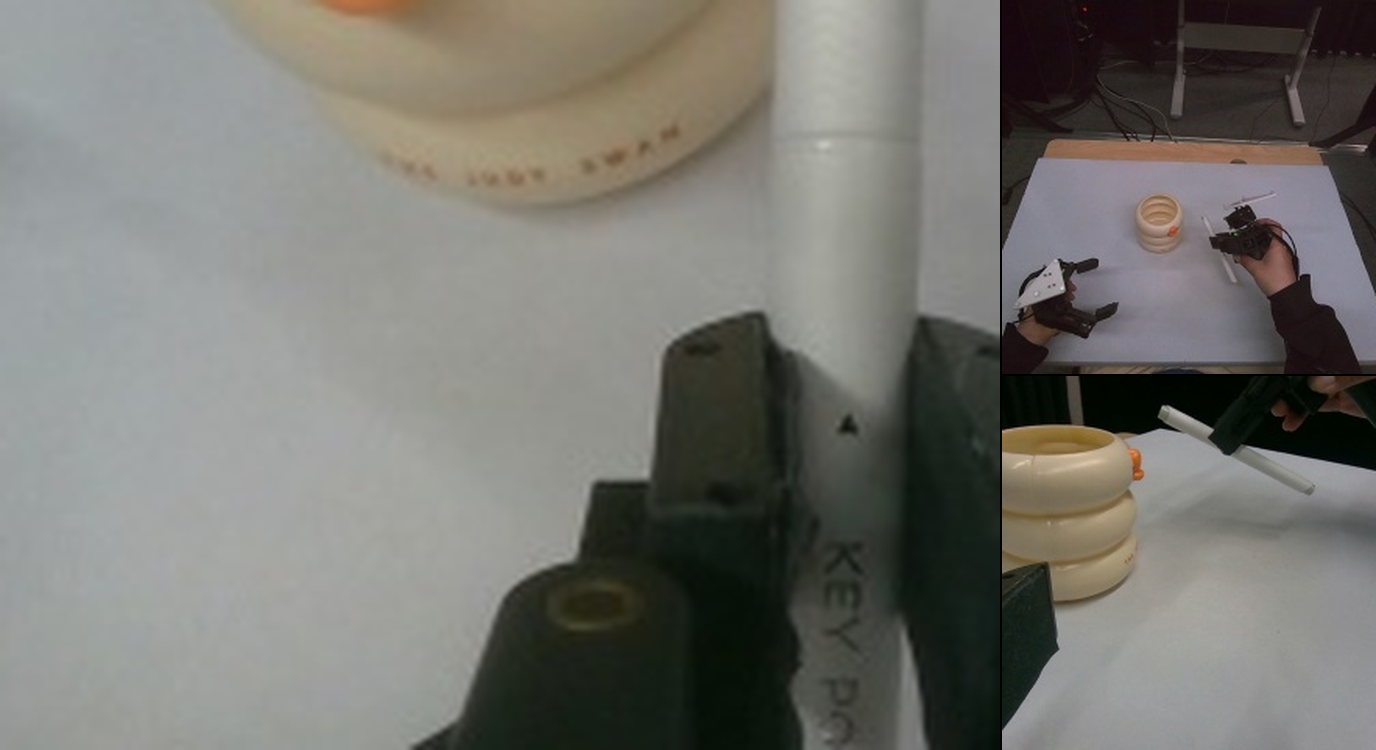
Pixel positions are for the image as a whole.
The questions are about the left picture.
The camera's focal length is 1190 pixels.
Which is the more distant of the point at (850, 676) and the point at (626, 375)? the point at (626, 375)
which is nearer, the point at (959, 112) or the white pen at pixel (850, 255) the white pen at pixel (850, 255)
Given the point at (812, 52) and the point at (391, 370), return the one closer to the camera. the point at (812, 52)
